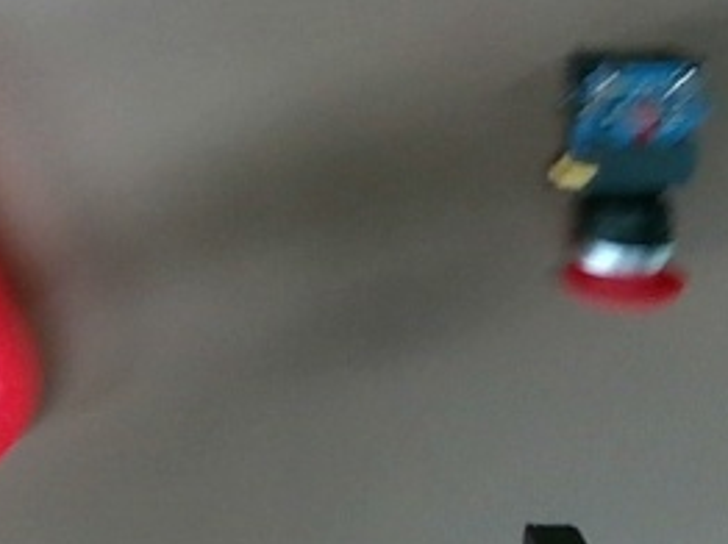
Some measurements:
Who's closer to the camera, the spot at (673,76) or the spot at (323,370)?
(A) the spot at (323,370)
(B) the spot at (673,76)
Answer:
B
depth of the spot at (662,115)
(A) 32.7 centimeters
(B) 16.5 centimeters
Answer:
A
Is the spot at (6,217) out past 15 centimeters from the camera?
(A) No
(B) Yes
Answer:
B
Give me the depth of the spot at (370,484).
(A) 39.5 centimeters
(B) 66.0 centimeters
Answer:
A
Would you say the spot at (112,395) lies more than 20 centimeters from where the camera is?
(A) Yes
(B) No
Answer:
A
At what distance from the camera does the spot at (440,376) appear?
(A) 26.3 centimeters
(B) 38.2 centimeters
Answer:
B
